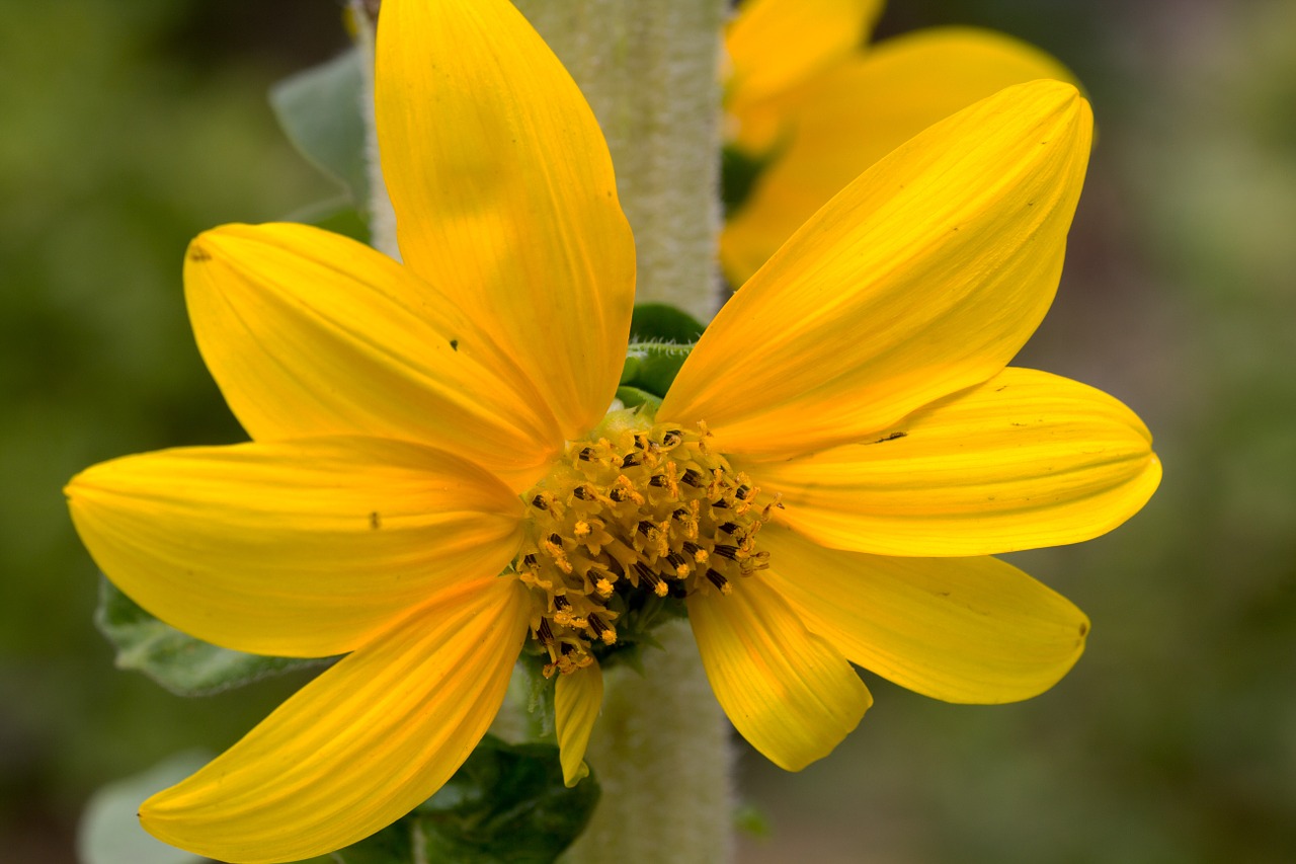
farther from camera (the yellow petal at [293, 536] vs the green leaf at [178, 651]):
green leaf
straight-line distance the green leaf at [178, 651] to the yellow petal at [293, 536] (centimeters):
3
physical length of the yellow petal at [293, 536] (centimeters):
3
